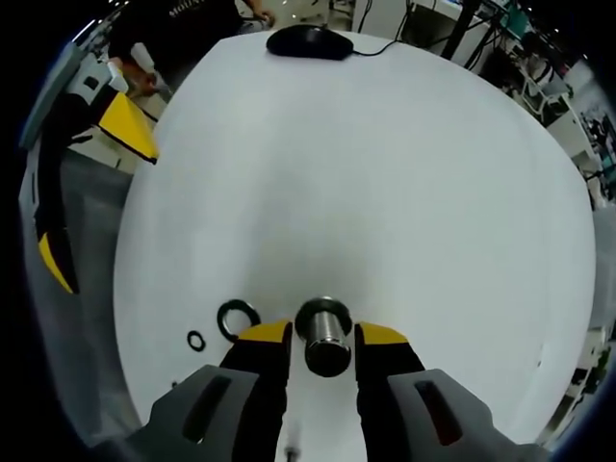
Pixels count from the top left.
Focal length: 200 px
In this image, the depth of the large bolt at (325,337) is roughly 8 centimetres.
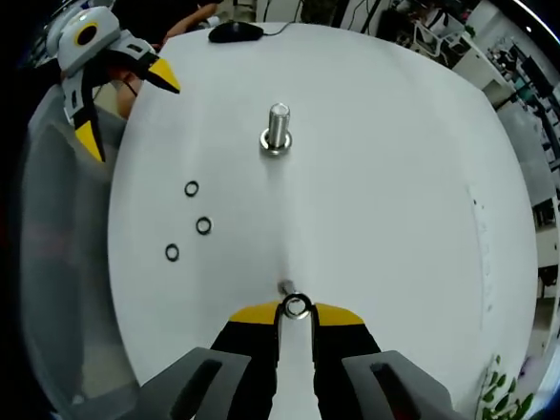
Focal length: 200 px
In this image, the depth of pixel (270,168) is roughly 22 centimetres.
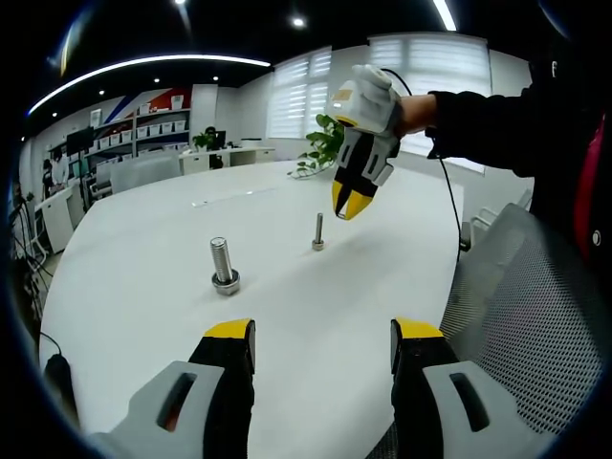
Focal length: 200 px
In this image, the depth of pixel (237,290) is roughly 23 centimetres.
